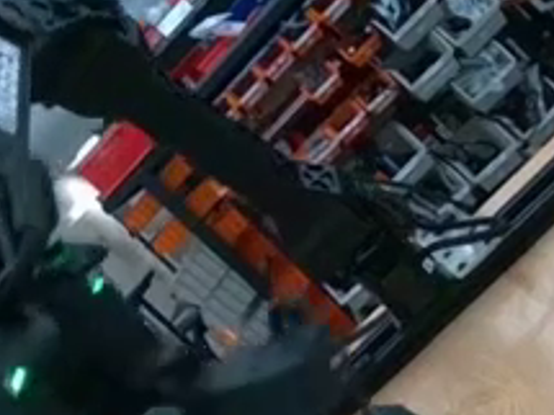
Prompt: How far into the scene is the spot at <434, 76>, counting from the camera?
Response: Approximately 2.229 m.

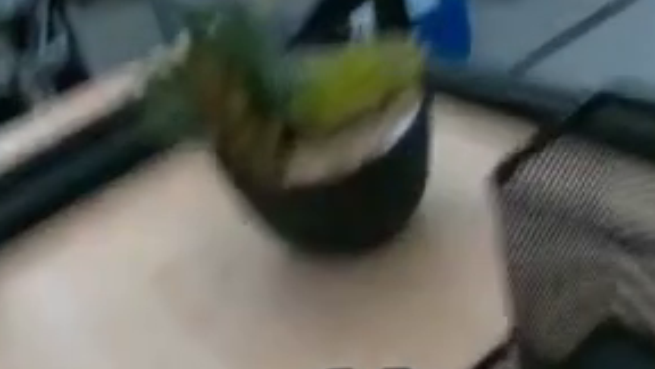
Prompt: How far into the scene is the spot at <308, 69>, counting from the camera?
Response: Approximately 0.331 m.

